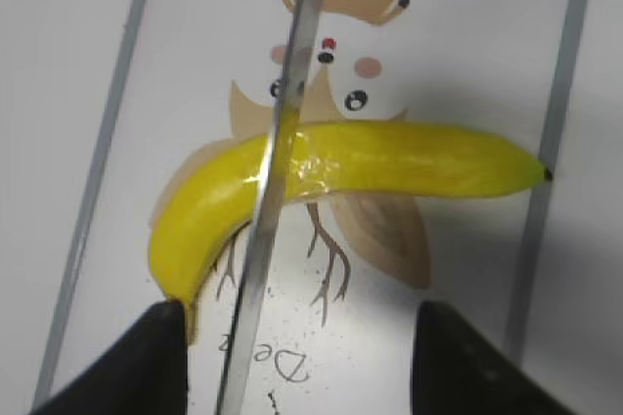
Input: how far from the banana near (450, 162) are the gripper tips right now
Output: about 167 mm
